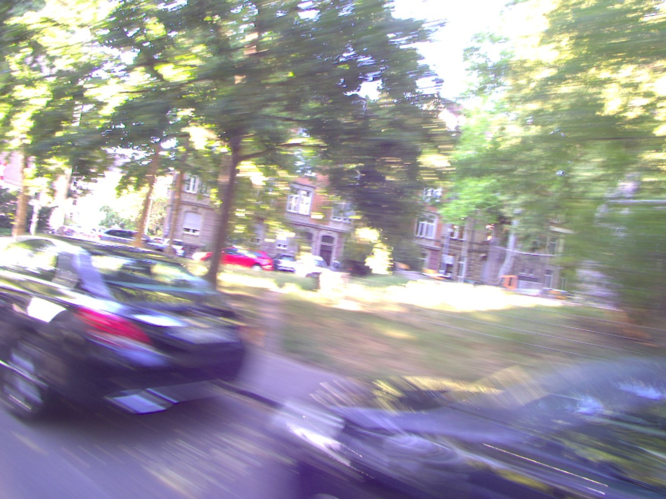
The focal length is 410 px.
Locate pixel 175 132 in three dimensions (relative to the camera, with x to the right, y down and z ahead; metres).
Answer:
(-2.30, -1.66, 6.21)

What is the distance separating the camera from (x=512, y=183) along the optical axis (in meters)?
6.66

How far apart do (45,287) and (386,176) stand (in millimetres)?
6440

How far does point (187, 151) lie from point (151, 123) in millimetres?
14498

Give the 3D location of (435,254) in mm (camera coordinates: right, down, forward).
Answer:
(11141, 481, 43888)

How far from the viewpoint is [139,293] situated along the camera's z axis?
3547mm

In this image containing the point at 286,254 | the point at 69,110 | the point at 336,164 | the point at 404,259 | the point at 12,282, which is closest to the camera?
the point at 12,282

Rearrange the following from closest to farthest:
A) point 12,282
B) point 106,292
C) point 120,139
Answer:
point 106,292 → point 12,282 → point 120,139

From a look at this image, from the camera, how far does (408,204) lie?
8.67 metres

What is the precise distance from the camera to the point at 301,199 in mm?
40392

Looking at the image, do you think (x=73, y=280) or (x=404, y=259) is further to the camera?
(x=404, y=259)

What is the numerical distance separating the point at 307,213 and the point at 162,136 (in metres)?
34.4

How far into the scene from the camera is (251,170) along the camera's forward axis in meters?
12.0

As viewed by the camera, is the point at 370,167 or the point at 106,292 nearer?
the point at 106,292

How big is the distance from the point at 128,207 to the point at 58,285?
275ft

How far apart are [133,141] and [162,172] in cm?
1735

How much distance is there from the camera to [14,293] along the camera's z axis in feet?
11.9

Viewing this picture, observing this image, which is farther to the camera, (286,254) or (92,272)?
(286,254)

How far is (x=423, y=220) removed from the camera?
129 ft

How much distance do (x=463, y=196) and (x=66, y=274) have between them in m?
24.8

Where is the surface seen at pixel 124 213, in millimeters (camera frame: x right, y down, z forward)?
(-38125, -6437, 77604)

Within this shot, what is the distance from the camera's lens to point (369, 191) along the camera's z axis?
22.8ft

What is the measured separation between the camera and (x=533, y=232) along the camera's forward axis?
22.9m
